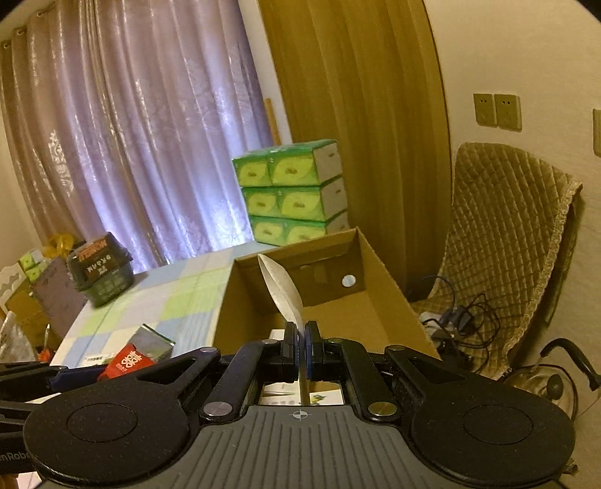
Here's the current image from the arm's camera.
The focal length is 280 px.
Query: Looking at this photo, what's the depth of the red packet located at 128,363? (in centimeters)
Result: 15.1
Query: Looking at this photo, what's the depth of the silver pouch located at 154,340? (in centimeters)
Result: 46.5
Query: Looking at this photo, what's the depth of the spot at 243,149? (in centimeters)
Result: 143.9
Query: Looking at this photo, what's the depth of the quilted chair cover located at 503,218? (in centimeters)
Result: 54.7
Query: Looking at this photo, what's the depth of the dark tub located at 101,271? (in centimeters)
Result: 64.6
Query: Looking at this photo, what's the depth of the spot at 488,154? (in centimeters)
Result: 55.3
